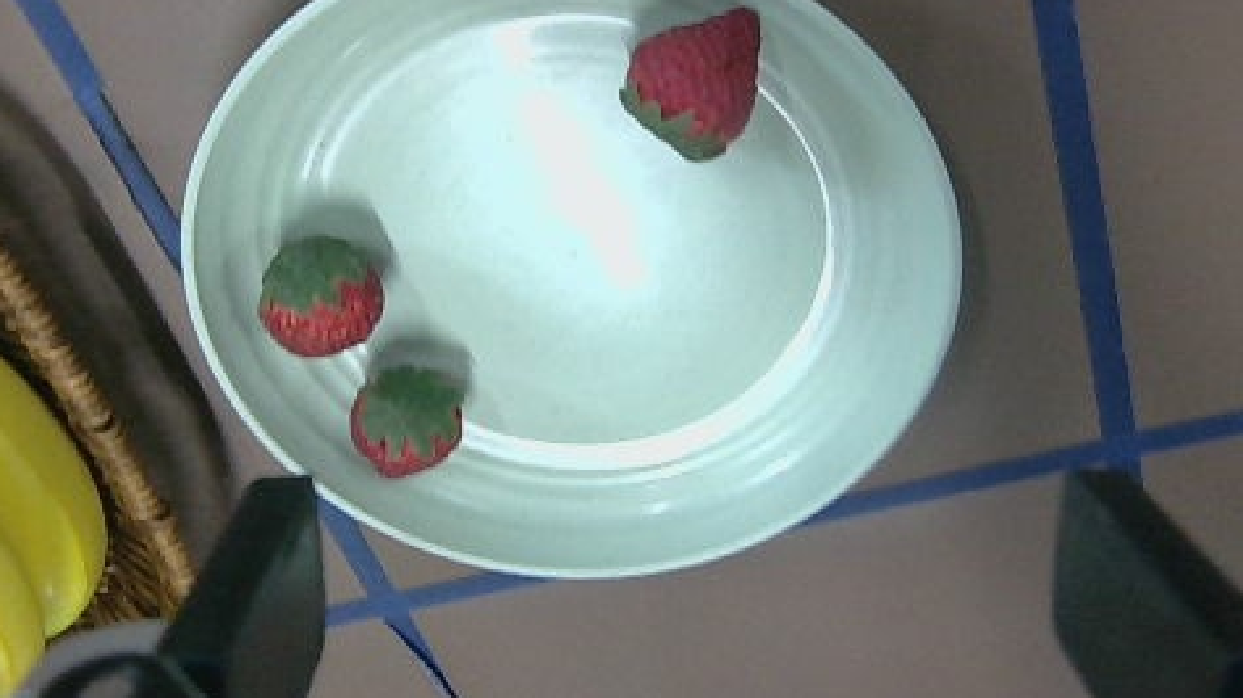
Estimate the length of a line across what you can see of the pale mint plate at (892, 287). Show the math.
Physical size ≈ 19.6 cm
Edge pixels: (182, 251), (961, 251)
Size in pixels = 961 − 182 = 779 px
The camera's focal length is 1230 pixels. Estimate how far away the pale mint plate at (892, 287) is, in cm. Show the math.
Depth = focal length × physical size / size in pixels = 1230 × 19.6 / 779 = 30.9 cm
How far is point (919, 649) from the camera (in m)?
0.409
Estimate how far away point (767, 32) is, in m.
0.285
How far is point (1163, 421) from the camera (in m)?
0.358
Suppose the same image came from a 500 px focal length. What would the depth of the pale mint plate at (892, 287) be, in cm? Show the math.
Depth = focal length × physical size / size in pixels = 500 × 19.6 / 779 = 12.6 cm
